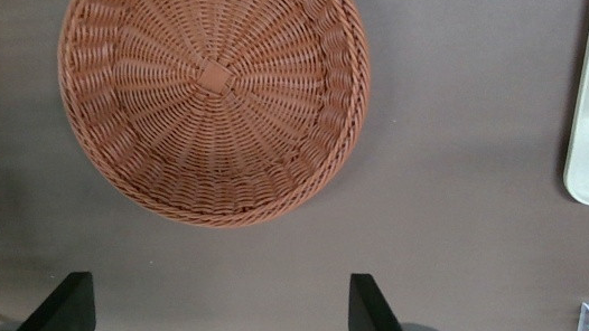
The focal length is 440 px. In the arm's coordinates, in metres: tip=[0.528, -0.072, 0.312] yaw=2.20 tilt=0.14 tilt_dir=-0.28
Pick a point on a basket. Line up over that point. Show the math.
Basket: pixel (215, 67)
Going straight down, the gripper lands at: (275, 120)
Gap right in the image: about -0.059 m
Gap up in the image: about 0.054 m
Image right, in the arm's axes = (cos(yaw), sin(yaw)) = (cos(2.20), sin(2.20)) = (-0.589, 0.808)
Image up, in the arm's axes = (-sin(yaw), cos(yaw)) = (-0.808, -0.589)
Move = gap right * image right + gap up * image up = -0.059 * (-0.589, 0.808) + 0.054 * (-0.808, -0.589) = (-0.009, -0.079) m
New position = tip + move = (0.528, -0.072) + (-0.009, -0.079) = (0.519, -0.151) m
Distance to move = sqrt((-0.009)^2 + (-0.079)^2) = 0.080 m
Lined up before the move (within 0.02 m)? 0.080 >= 0.02, so no
